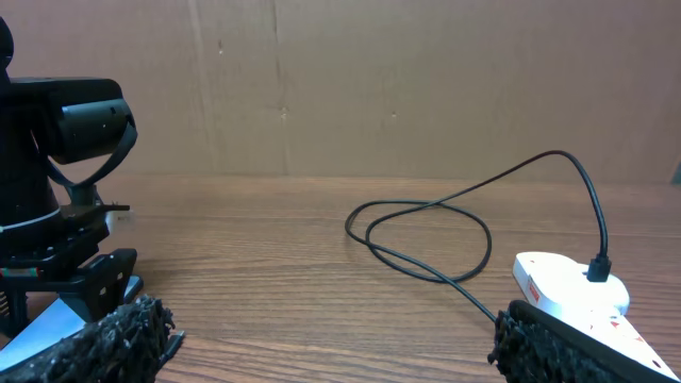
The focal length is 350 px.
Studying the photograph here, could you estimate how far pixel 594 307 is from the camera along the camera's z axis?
0.284m

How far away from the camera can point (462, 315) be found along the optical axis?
1.091ft

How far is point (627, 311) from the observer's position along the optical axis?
0.328 meters

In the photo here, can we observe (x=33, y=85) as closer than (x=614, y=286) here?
Yes

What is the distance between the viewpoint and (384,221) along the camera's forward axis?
1.619ft

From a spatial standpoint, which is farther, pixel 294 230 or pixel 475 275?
pixel 294 230

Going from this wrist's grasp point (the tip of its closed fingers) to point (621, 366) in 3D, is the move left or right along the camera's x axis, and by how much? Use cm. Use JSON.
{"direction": "right", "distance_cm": 5.0}

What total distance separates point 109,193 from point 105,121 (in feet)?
1.252

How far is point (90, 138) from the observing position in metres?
0.283

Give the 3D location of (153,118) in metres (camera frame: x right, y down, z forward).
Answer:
(-0.341, -0.133, 0.637)

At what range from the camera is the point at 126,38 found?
0.581 meters

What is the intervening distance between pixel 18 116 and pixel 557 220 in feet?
1.960

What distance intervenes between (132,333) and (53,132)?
0.878ft

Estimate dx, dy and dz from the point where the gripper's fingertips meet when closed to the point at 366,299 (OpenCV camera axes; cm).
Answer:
(3.0, 7.8, 26.1)

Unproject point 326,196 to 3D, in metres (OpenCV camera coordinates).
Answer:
(-0.018, 0.010, 0.569)

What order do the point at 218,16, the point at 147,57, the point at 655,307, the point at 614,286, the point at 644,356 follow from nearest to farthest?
the point at 644,356
the point at 614,286
the point at 655,307
the point at 218,16
the point at 147,57

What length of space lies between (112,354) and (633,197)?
695mm

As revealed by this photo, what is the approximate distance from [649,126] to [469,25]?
33.5 centimetres

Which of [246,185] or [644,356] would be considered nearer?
[644,356]

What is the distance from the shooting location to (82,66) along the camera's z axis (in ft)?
2.001

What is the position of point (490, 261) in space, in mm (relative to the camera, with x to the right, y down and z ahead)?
(180, 84, 406)

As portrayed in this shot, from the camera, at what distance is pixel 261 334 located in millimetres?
318

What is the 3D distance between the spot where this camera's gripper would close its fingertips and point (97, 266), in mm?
276

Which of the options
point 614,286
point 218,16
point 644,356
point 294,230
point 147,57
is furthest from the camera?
point 147,57

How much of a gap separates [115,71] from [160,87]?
3.29 inches

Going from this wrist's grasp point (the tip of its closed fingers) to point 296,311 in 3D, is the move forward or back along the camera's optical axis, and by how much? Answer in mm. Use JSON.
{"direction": "forward", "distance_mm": 248}

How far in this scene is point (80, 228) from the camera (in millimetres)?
302
